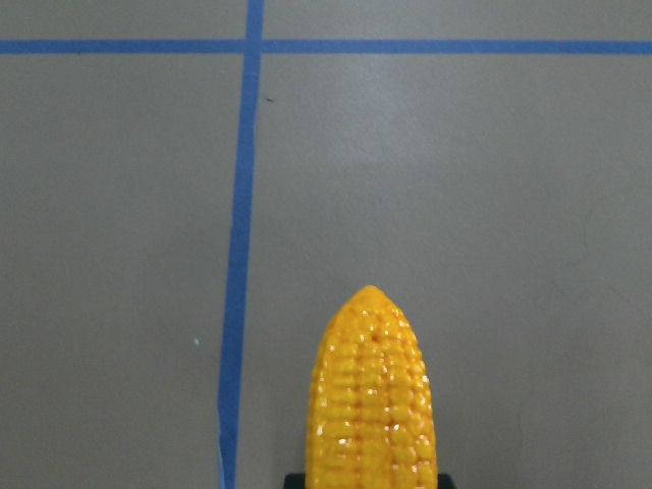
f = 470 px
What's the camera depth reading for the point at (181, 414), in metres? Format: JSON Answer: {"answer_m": 0.212}
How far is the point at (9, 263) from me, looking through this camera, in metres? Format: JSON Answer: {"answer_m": 0.234}
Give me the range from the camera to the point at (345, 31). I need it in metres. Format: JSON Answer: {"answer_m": 0.286}
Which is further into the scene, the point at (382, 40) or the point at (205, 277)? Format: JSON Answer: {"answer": "point at (382, 40)"}
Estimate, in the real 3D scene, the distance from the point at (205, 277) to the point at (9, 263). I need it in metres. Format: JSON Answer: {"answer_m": 0.098}
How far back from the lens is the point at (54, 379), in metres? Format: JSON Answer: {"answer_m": 0.216}
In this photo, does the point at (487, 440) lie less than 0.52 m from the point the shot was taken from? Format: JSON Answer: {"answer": true}
